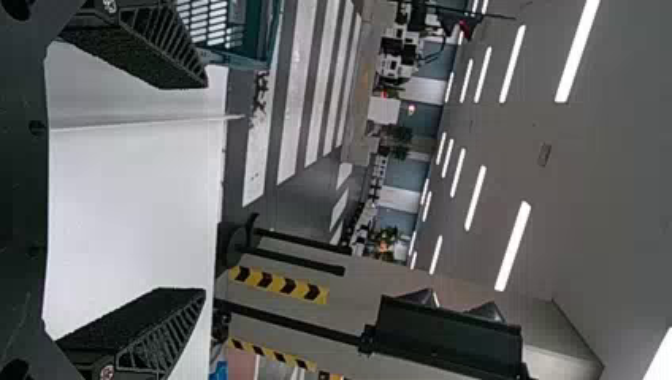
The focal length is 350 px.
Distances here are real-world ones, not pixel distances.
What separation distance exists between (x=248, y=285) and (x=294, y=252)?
0.669 m

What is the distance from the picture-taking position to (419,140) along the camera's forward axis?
1495.6cm

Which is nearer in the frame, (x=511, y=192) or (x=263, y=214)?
(x=263, y=214)

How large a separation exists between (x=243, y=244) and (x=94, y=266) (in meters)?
2.392

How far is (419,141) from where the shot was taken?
14985mm

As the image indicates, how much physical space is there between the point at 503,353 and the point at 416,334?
1.398 feet

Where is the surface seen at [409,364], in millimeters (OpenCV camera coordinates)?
(543, 1308, 2525)

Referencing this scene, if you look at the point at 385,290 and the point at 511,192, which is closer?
the point at 385,290

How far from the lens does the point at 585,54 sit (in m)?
3.384

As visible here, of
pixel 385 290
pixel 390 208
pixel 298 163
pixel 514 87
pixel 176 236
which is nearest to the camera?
pixel 176 236

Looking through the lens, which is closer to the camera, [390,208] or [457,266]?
[457,266]

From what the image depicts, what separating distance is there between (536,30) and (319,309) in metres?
5.090

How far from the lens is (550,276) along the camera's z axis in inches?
123.48

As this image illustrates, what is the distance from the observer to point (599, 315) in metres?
2.382

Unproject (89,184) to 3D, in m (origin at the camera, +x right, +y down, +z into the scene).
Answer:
(-0.300, -0.005, 0.414)

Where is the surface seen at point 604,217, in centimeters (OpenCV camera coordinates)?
(202.0, 22.1, 256.2)

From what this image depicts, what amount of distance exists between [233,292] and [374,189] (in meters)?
13.176

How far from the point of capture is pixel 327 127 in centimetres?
505.6

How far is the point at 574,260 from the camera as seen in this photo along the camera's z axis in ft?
9.254

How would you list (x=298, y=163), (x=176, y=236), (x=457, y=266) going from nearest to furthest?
(x=176, y=236), (x=298, y=163), (x=457, y=266)

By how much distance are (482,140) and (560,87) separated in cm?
318.3

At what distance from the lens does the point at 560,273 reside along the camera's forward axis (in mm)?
2989

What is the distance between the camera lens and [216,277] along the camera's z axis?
251.1 centimetres
